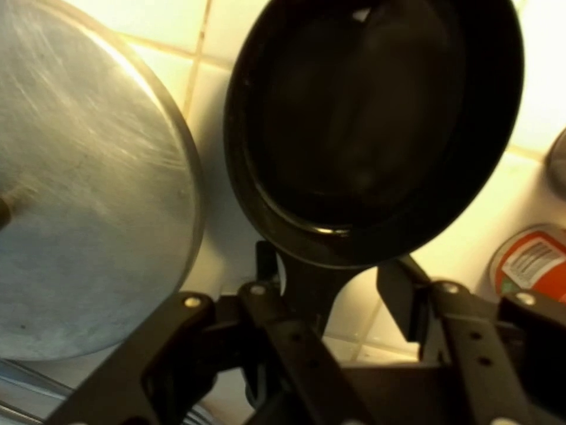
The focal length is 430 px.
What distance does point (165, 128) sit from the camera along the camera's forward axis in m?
0.151

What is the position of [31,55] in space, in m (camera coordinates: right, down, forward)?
(-0.082, -0.051, 0.137)

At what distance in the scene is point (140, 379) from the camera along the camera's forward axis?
8.7cm

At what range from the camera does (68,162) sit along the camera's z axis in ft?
0.494

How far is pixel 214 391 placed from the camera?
231 millimetres

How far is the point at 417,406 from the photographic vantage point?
86mm

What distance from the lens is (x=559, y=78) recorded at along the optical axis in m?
0.180

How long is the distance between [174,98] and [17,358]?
13.6 centimetres

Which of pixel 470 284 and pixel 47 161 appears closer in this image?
pixel 47 161

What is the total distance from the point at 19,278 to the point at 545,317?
0.594 feet

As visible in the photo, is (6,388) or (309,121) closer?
(309,121)

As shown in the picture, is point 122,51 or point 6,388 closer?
point 122,51

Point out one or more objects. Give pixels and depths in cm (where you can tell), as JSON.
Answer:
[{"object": "dark pan handle", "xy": [305, 286]}, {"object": "red-labelled jar", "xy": [549, 268], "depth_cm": 17.9}, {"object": "large grey metal lid", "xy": [95, 283], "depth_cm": 17.2}, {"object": "small round black pan", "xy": [308, 248]}]

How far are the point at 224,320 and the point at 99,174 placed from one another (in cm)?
7.6

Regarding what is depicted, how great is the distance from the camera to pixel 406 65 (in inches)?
5.76

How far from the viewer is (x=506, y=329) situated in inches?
4.60

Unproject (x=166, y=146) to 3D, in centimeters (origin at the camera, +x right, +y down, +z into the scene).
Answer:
(-4.2, -2.4, 15.4)
